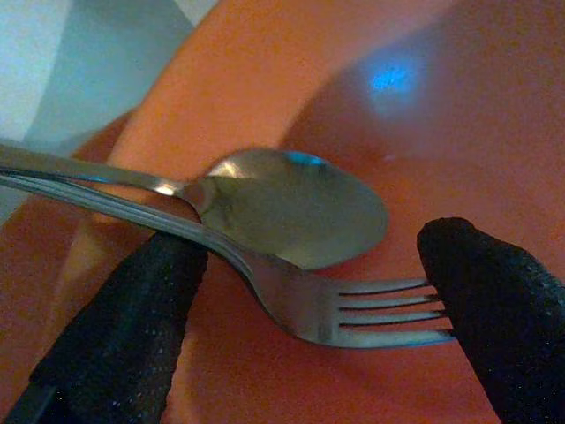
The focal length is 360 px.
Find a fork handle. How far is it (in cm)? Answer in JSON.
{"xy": [107, 371], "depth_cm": 5.7}
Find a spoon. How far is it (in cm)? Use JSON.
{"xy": [287, 205], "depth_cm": 11.9}
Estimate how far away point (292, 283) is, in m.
0.099
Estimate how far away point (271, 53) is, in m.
0.115
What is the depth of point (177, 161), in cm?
9.7
